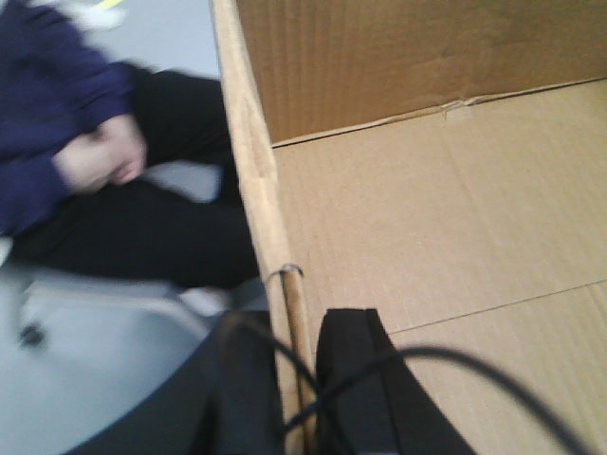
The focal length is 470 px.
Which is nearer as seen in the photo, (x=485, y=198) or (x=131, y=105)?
(x=485, y=198)

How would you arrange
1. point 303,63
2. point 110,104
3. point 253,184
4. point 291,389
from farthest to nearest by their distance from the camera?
point 110,104 → point 303,63 → point 253,184 → point 291,389

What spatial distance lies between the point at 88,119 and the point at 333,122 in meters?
0.61

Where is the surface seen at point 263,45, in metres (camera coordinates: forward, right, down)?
(0.250, -0.015, -0.086)

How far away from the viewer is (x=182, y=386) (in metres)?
0.08

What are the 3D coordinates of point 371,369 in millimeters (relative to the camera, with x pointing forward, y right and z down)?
(83, 14, 29)

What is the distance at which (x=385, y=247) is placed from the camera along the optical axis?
304 mm

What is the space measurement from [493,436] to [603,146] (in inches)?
8.60

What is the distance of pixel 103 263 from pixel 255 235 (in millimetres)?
680

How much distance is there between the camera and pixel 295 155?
336 millimetres

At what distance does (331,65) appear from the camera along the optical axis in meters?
0.28

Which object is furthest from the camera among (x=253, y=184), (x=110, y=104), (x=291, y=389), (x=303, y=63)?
(x=110, y=104)

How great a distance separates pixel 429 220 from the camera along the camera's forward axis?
0.31 metres

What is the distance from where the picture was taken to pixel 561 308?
0.28m

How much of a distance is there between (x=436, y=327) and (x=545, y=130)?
173 millimetres

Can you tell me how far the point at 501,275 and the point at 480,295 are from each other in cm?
1.9

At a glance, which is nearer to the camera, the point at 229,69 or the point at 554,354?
the point at 229,69

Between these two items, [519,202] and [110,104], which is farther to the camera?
[110,104]

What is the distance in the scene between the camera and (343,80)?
29.1 centimetres

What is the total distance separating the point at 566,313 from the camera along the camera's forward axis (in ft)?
0.93

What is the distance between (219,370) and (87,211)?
0.73m

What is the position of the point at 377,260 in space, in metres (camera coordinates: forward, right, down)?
(0.300, 0.054, 0.034)

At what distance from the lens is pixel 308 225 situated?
0.31 metres
